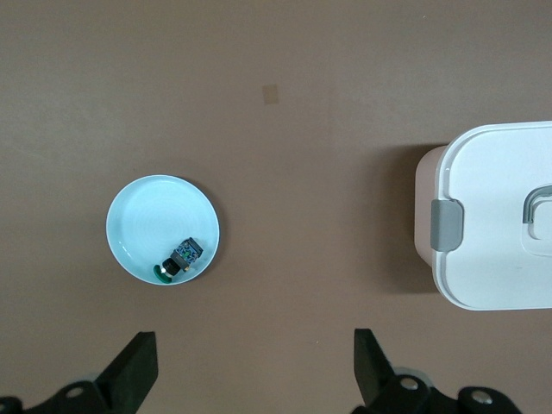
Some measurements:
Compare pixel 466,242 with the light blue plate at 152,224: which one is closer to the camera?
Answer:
Pixel 466,242.
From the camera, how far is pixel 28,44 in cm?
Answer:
51.6 centimetres.
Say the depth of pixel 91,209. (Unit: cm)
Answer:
55.7 centimetres.
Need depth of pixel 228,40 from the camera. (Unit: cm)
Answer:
51.5 centimetres.
